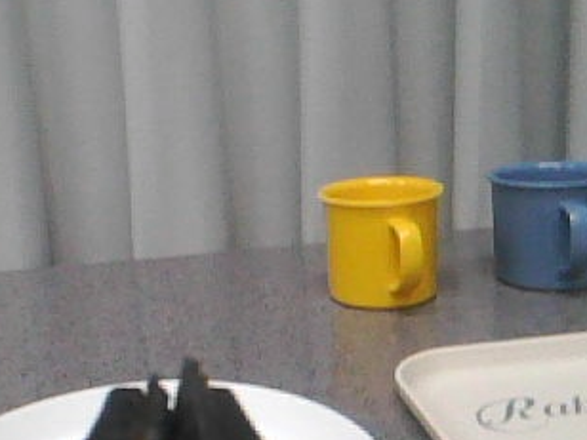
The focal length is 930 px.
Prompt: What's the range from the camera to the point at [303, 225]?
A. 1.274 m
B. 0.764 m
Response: B. 0.764 m

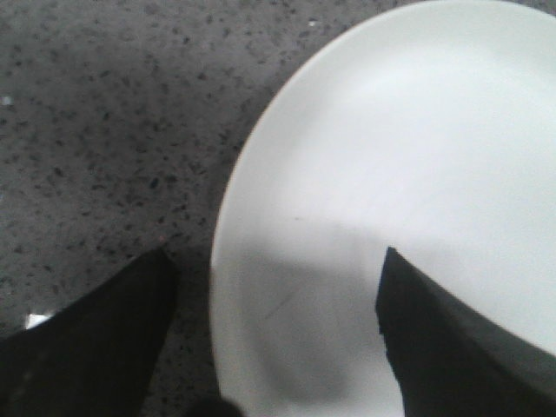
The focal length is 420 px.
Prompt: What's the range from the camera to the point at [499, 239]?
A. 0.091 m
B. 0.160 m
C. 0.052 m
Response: B. 0.160 m

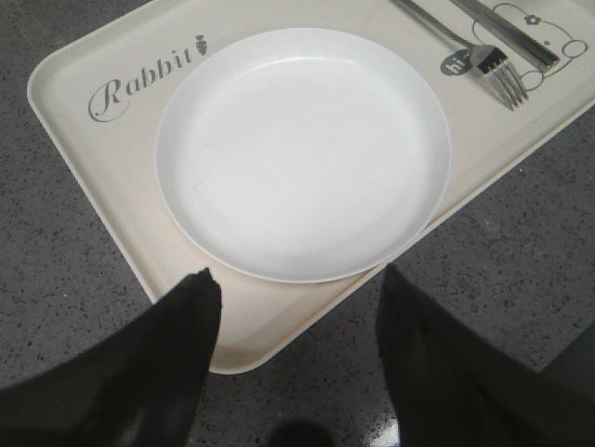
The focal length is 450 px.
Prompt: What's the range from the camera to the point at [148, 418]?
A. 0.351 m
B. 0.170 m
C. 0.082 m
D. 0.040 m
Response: C. 0.082 m

